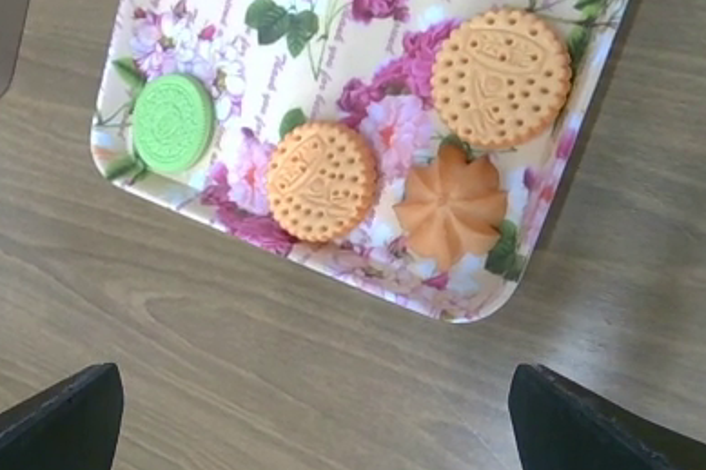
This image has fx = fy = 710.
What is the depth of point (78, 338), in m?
0.37
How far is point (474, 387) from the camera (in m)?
0.27
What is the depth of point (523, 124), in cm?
24.0
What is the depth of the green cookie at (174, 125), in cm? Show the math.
True size ≈ 4.2 cm
Endpoints: (174, 75), (174, 171)
Size in the image = 171 − 75 = 96 px
Depth = focal length × true size ÷ size in the image = 710 × 4.2 ÷ 96 = 31.1 cm
